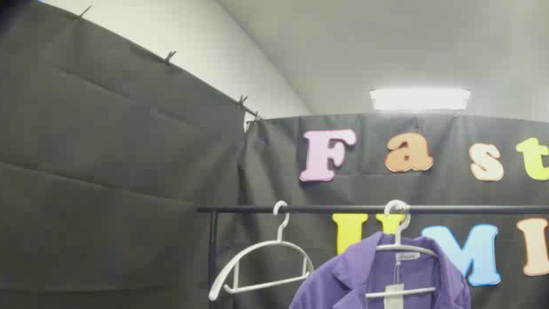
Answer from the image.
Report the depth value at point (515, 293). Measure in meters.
0.68 meters
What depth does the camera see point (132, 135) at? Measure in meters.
1.08 meters
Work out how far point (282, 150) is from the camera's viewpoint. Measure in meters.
1.55 meters
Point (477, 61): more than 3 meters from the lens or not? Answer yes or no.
No
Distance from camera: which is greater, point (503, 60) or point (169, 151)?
Point (503, 60)
